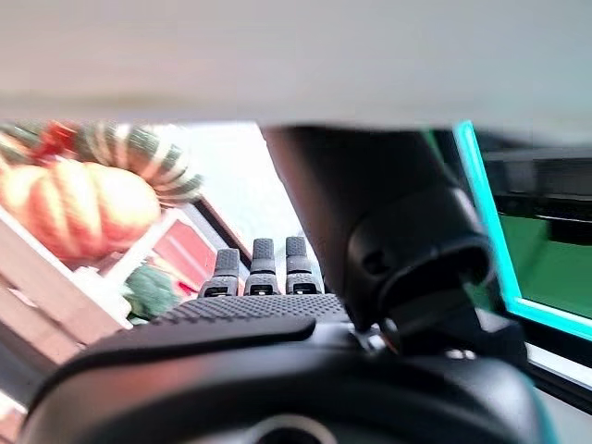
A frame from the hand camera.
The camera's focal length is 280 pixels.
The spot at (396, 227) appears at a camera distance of 52 mm.
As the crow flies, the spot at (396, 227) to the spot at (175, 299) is 521 mm.
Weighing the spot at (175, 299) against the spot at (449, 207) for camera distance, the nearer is the spot at (449, 207).
